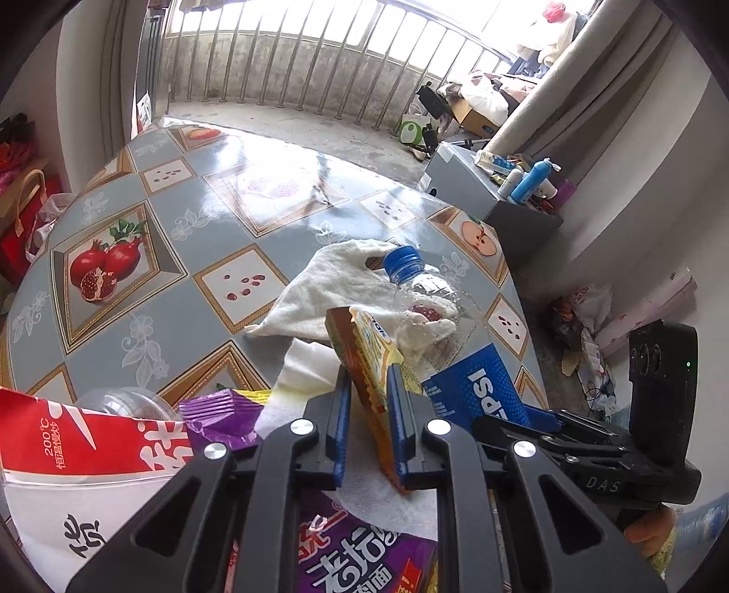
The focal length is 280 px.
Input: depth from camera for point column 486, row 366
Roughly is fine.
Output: approximately 7 inches
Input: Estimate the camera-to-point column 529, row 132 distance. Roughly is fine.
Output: approximately 35 inches
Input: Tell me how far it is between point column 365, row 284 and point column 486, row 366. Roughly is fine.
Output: approximately 5 inches
